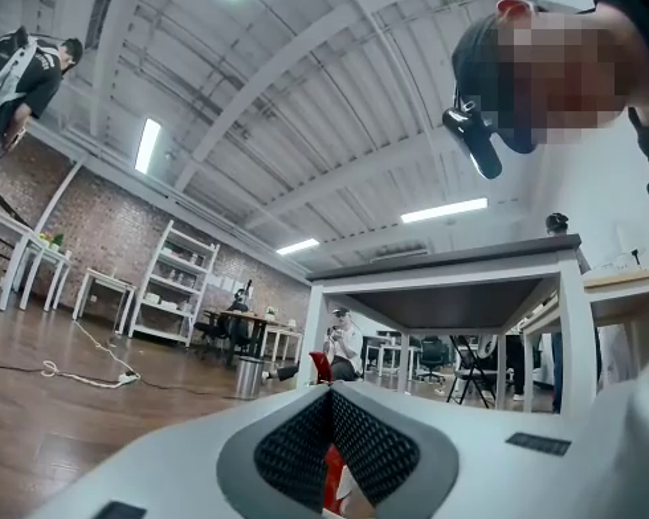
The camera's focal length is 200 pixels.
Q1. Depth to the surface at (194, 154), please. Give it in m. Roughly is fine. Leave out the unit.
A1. 2.4

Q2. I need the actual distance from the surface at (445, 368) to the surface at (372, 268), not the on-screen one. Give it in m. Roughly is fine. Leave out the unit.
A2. 5.6

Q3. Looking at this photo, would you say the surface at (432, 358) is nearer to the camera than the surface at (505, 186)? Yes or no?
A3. no

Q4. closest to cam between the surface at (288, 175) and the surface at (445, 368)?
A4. surface at (288, 175)

